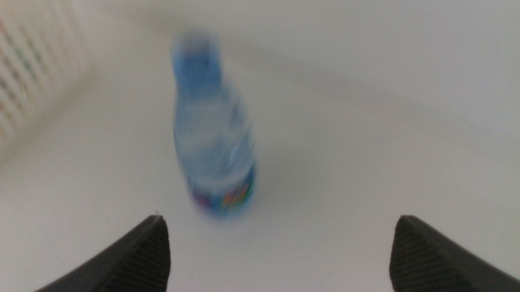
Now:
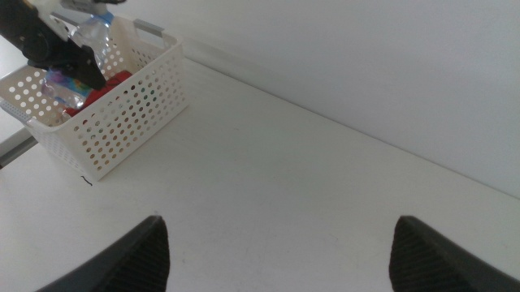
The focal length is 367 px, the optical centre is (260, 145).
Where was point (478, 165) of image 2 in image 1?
[501, 156]
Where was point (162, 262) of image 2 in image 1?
on the gripper
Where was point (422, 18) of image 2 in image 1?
out of view
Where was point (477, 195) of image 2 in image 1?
[501, 198]
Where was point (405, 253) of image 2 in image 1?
on the gripper
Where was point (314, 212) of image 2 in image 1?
[279, 243]
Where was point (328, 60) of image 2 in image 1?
[285, 20]
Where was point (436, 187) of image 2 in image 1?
[446, 191]
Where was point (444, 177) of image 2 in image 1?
[454, 175]
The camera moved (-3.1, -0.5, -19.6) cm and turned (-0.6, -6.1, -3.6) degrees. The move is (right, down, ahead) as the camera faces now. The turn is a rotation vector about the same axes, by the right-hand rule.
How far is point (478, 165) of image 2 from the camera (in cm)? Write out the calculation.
Match in image 1: (501, 156)
Lens distortion: small
Corrected for the turn = (501, 156) rotated by (0.6, 6.1, 3.6) degrees = (560, 171)
Disparity in x = 560 - 478 = 82 px
Pixels from centre = 560 - 260 = 300 px
Depth = (focal length * move right - pixels from centre * move ahead) / disparity = (367 * (-3.1) - 300 * (-19.6)) / 82 = (-1137.7 - (-5880)) / 82 = 4742.3 / 82 = 57.8 cm
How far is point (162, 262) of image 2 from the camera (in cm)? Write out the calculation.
Match in image 1: it moves with the camera, so can't triangulate
Depth: about 11.2 cm
